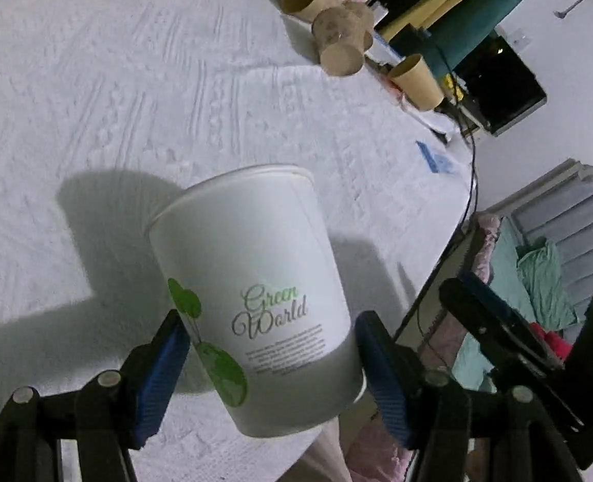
The distance from the camera to the desk at (69, 99) is 0.142m.
Of the spot at pixel (76, 289) and the white paper cup at (257, 300), the one nearer the lens is the white paper cup at (257, 300).
The distance from the white paper cup at (257, 300) to the spot at pixel (320, 367) is 0.029m.
Between the spot at pixel (320, 367) and the spot at pixel (53, 142), the one lying at greater depth is the spot at pixel (53, 142).
Between the spot at pixel (201, 132) and the spot at pixel (292, 227), the one that comes first in depth is the spot at pixel (292, 227).
With the spot at pixel (229, 322) set to zero depth, the spot at pixel (311, 479) sits at 0.193m.
